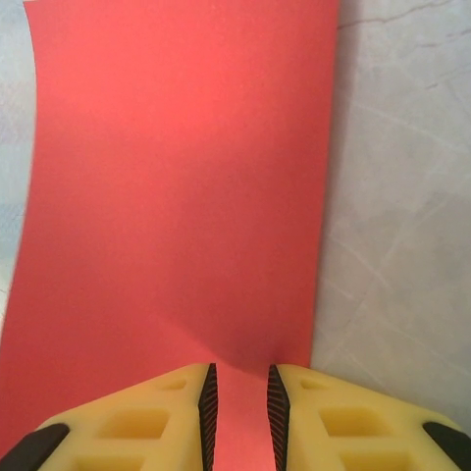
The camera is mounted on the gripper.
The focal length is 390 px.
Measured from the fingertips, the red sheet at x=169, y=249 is 4 cm away.
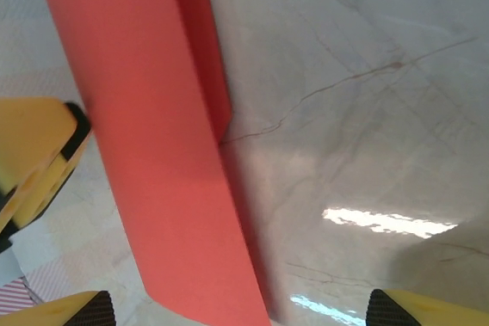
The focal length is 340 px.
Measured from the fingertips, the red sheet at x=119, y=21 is 10 cm away.
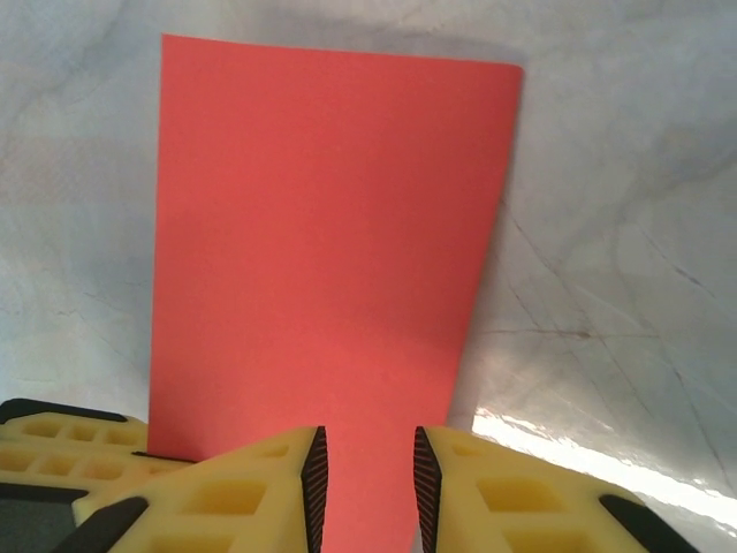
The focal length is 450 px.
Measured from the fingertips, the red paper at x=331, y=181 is 7 cm away.
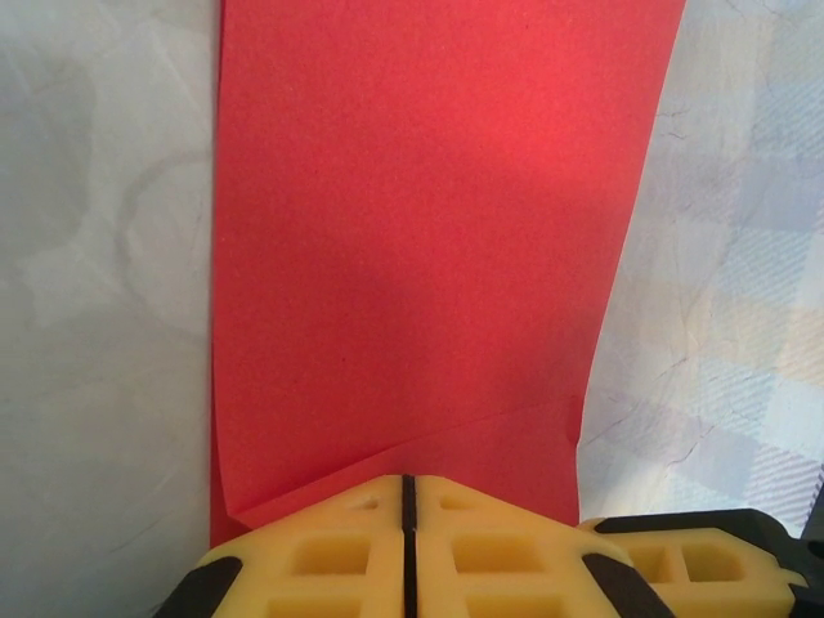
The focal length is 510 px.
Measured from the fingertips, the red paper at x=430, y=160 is 6 cm away.
